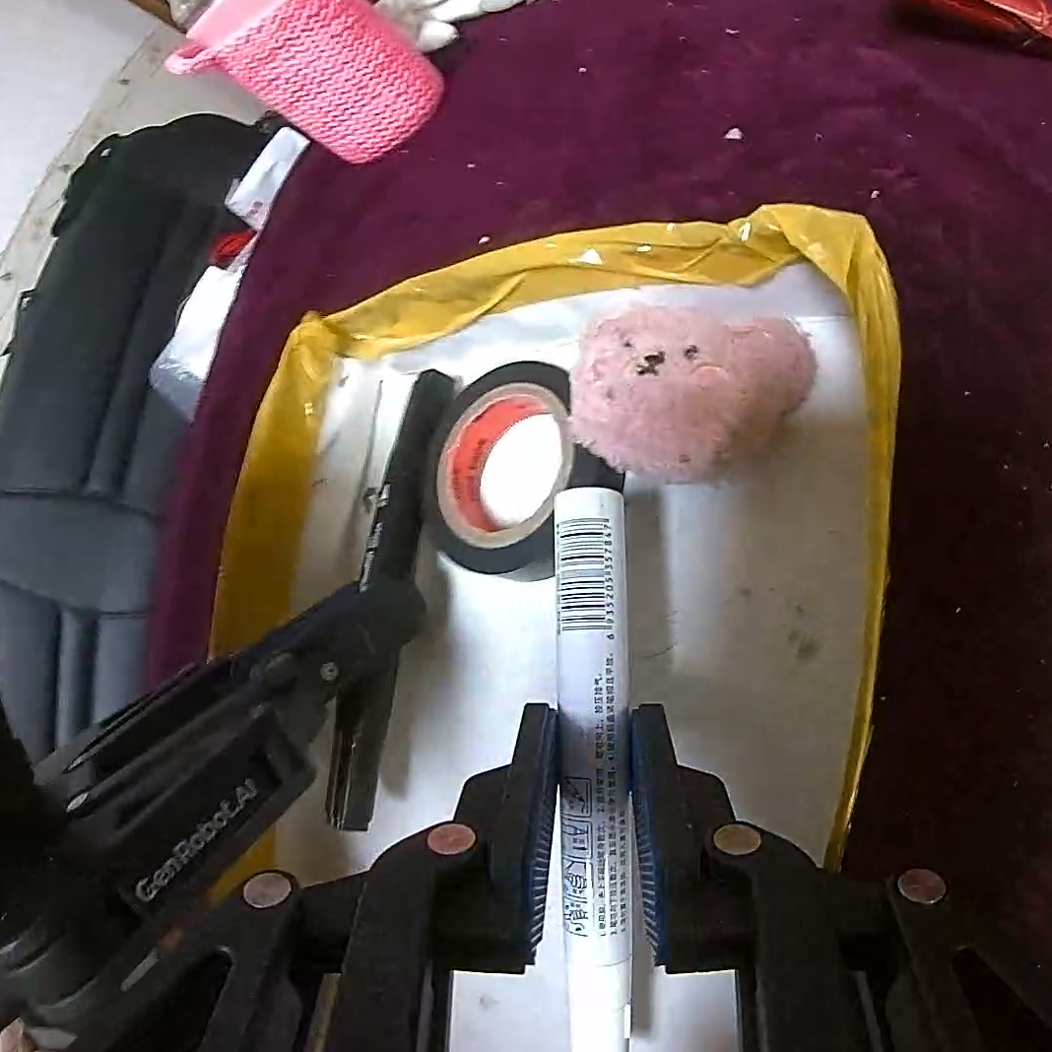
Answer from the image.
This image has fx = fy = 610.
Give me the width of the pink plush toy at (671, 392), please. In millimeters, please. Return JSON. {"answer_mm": 51}
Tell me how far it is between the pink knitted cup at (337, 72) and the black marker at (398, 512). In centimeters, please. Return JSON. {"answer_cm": 24.1}
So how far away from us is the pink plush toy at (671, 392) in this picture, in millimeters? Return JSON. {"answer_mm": 124}
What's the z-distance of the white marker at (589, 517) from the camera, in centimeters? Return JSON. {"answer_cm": 12.8}
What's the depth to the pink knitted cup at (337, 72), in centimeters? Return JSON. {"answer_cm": 20.7}
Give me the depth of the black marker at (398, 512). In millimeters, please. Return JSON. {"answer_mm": 178}
